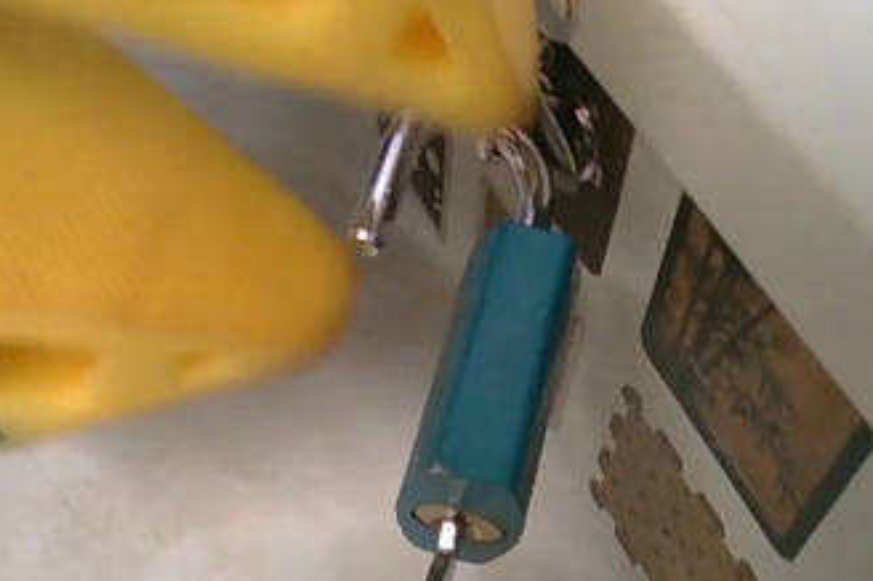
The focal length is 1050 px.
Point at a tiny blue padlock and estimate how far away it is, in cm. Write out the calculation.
Pixel: (496, 377)
Edge pixels: (446, 344), (558, 377)
Apparent span = sqrt((558 - 446)^2 + (377 - 344)^2) = 117 px
Real span: about 1.1 cm
Depth = focal length * real span / apparent span = 1050 * 1.1 / 117 = 9.9 cm
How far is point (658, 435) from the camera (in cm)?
11.6
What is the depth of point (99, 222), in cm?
8.7
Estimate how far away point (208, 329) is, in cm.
9.5
